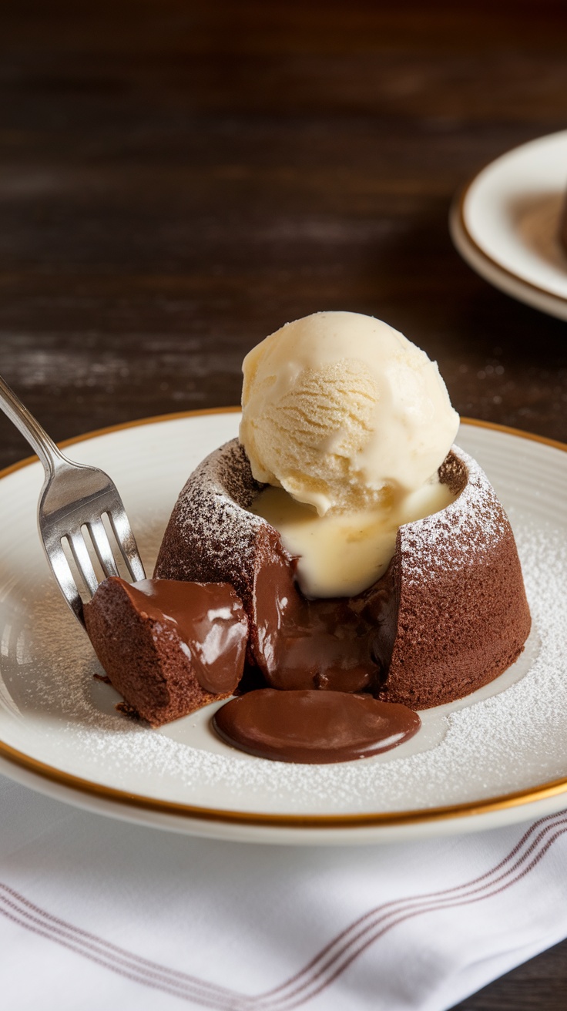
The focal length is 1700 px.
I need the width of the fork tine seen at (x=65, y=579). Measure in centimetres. 0.3
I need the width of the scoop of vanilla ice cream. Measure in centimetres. 4.8
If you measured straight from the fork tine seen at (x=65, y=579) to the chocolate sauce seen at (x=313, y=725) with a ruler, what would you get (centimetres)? 7.2
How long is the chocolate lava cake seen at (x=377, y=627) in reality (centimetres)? 8.4
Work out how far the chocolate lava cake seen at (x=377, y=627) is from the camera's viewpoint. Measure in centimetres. 37.8
